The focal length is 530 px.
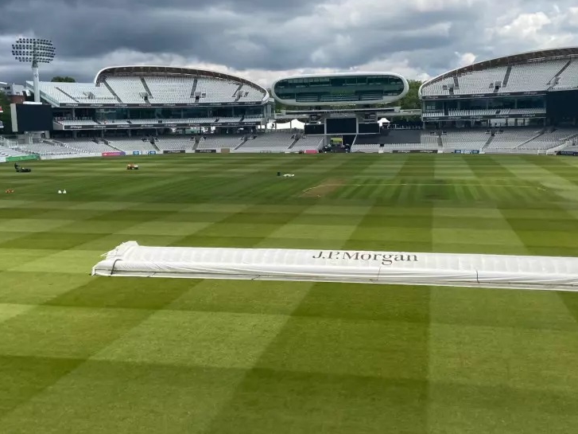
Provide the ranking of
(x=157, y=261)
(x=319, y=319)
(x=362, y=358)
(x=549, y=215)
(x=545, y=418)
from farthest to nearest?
(x=549, y=215) → (x=157, y=261) → (x=319, y=319) → (x=362, y=358) → (x=545, y=418)

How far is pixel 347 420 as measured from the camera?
947cm

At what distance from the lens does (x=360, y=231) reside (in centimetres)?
2468

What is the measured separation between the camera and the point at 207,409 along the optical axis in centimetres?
1001

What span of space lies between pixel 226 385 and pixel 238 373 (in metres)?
0.51

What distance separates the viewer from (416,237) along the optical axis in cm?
2302

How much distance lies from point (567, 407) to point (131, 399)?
8.13 m

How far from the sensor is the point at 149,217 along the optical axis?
1172 inches

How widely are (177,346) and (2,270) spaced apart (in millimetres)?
10351

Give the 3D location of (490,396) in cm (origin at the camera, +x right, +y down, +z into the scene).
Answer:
(384, 341, 997)

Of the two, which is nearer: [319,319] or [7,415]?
[7,415]

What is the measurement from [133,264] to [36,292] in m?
2.92

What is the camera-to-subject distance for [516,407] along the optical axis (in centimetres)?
957

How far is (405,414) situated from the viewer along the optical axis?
9.53 m

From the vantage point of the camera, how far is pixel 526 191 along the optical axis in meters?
36.3

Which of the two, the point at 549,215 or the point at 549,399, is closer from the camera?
the point at 549,399

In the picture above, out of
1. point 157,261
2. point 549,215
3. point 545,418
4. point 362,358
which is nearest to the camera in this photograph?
point 545,418

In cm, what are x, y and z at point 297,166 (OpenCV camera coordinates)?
(109, -610, 6284)

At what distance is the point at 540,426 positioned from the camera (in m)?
8.95

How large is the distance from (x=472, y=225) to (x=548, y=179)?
2209cm

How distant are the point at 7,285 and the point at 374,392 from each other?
13237 mm

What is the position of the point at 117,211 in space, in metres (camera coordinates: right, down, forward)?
(-10.09, -0.36, 31.97)
